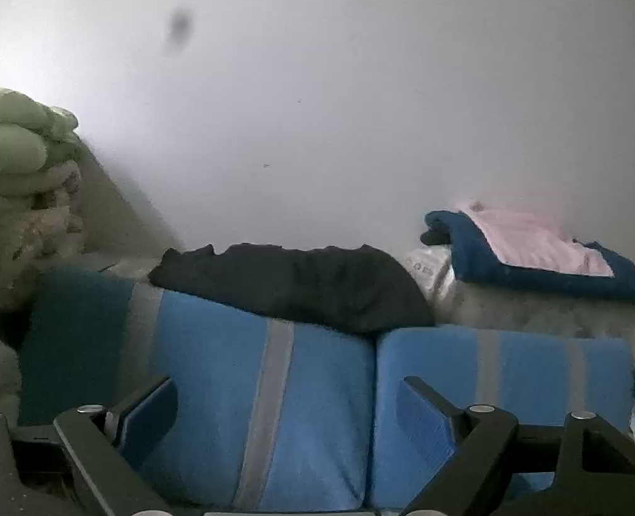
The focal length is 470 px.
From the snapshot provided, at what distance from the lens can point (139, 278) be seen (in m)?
0.67

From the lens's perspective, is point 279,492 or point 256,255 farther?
point 256,255

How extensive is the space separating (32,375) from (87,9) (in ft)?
2.74

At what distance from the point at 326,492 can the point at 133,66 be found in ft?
3.06

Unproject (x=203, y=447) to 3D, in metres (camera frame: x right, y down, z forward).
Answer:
(-0.161, 0.270, 0.606)

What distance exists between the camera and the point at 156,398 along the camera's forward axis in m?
0.11

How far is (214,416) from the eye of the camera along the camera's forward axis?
2.025ft

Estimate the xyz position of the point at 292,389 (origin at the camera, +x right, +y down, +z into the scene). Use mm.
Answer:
(-36, 194, 664)

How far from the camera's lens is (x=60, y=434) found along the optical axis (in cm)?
8.1

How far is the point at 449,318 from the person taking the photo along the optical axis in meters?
0.86

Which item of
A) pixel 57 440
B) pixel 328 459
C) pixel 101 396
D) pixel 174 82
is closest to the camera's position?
pixel 57 440

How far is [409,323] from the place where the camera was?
0.76 meters

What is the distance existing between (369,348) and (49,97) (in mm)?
888

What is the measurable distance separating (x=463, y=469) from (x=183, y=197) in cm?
95.8

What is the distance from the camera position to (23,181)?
629 mm

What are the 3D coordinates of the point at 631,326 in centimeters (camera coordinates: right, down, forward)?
(74.8, 15.3, 90.3)

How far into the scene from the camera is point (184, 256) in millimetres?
811

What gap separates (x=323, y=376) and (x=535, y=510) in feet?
2.11

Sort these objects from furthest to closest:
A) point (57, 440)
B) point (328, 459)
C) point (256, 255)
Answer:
point (256, 255)
point (328, 459)
point (57, 440)

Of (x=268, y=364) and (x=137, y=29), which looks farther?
(x=137, y=29)

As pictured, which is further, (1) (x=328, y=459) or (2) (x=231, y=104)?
(2) (x=231, y=104)

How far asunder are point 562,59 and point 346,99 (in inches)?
23.77

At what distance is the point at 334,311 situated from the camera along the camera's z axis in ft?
2.43
